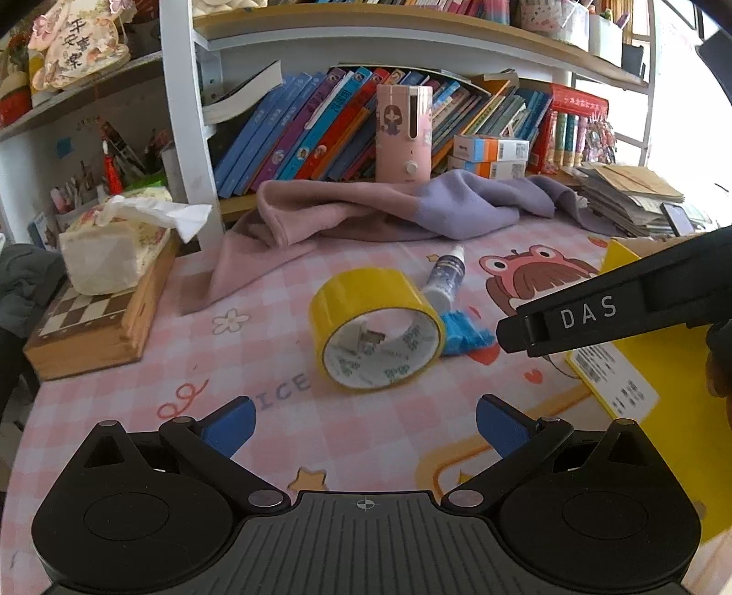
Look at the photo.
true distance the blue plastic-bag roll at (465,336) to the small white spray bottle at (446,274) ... 71mm
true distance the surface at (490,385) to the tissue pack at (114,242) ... 352mm
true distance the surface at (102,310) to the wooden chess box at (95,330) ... 26mm
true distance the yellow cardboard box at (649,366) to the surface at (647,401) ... 26mm
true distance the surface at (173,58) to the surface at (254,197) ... 257mm
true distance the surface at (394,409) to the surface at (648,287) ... 194mm
